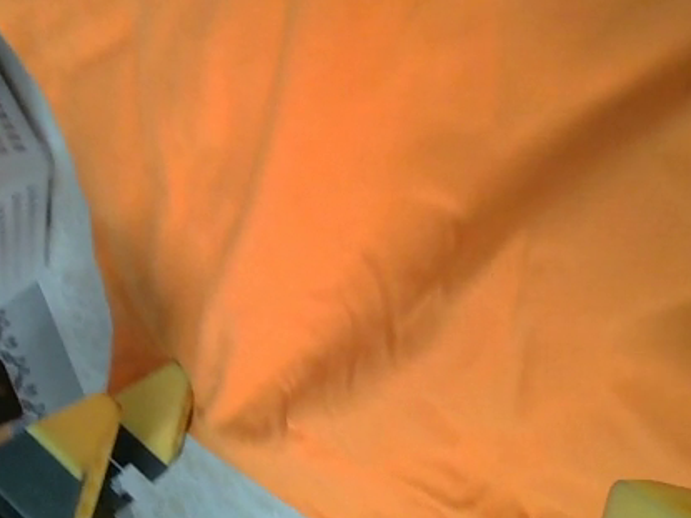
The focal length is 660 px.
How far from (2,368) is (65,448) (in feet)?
0.409

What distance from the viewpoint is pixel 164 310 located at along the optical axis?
366 mm

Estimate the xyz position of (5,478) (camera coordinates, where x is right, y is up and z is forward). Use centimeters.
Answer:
(-15.5, -10.0, 28.2)

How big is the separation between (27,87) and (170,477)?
32.9cm

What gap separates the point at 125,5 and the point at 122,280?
7.39 inches

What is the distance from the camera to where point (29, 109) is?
1.566 feet

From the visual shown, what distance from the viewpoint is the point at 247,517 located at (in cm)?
41.9

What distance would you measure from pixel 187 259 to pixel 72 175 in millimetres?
201

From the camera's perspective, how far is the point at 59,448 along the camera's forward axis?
28.2 cm

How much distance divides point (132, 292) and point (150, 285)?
38mm

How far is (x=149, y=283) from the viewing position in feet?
1.203

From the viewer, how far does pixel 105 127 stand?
33.5cm

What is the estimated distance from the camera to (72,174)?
45.3cm

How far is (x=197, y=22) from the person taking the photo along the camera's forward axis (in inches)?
8.65

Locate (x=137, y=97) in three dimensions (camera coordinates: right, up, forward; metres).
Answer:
(-0.095, 0.074, 0.291)

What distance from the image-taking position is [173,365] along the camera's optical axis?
0.392m

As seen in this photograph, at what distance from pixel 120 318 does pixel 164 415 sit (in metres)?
0.072

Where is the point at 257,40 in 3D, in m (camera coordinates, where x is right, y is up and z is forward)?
(-0.028, 0.068, 0.205)
